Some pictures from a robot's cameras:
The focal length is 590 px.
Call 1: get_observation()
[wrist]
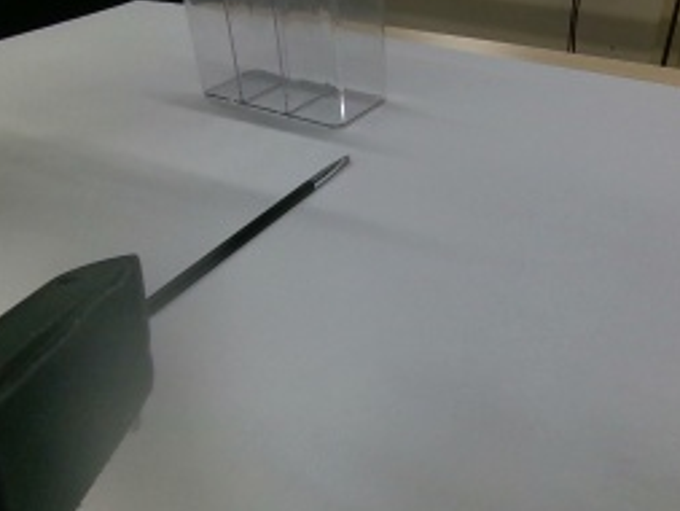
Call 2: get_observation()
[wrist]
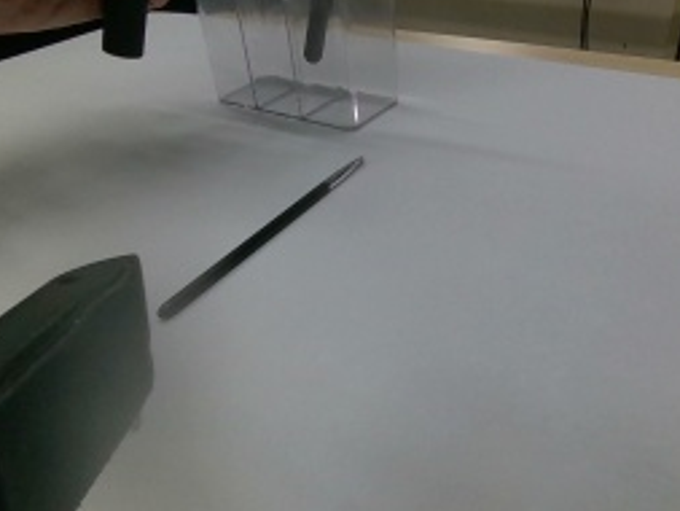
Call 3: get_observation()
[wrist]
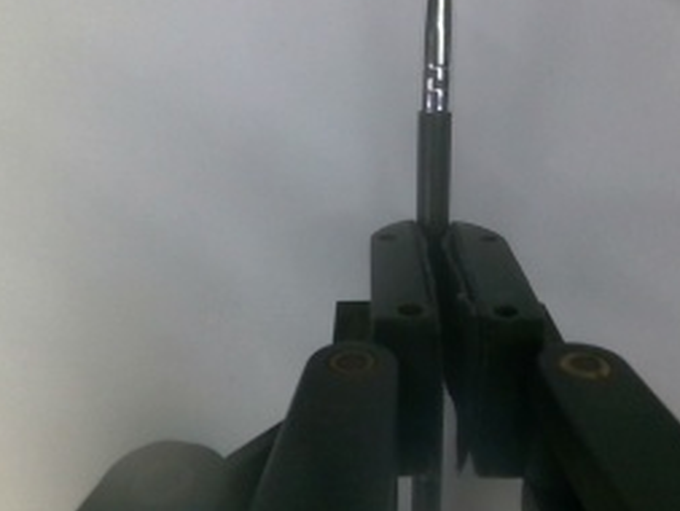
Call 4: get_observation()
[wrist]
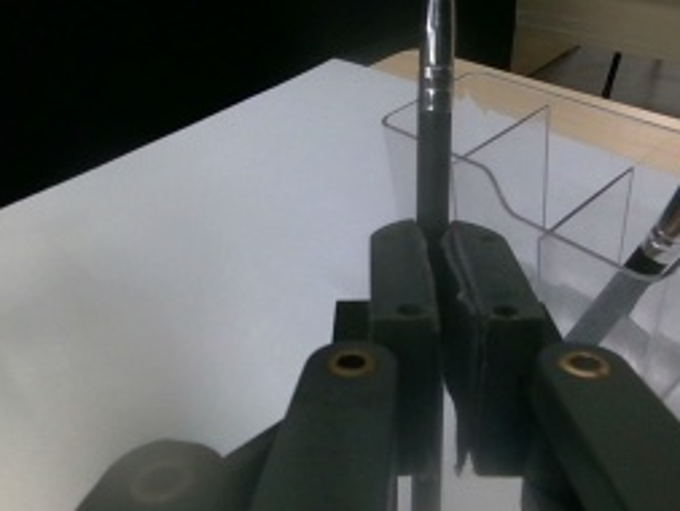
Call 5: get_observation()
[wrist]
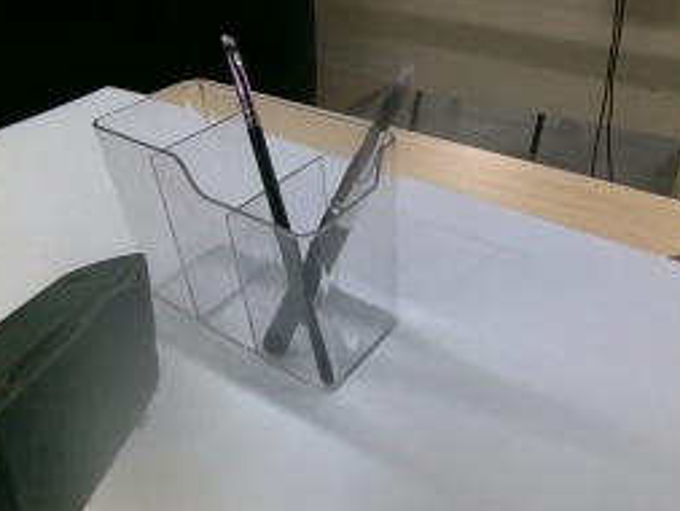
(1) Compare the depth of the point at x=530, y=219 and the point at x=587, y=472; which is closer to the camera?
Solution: The point at x=587, y=472.
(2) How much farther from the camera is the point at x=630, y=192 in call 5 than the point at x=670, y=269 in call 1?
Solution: 0.171 meters.
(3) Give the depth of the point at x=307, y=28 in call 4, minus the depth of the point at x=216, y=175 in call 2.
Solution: 0.610 meters.
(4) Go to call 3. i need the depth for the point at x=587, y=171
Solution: ~0.120 meters.
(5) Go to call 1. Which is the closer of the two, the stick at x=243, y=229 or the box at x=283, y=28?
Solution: The stick.
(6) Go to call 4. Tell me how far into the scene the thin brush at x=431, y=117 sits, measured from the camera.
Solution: ~0.083 meters.
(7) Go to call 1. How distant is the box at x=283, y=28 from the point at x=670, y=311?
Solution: ~0.259 meters.
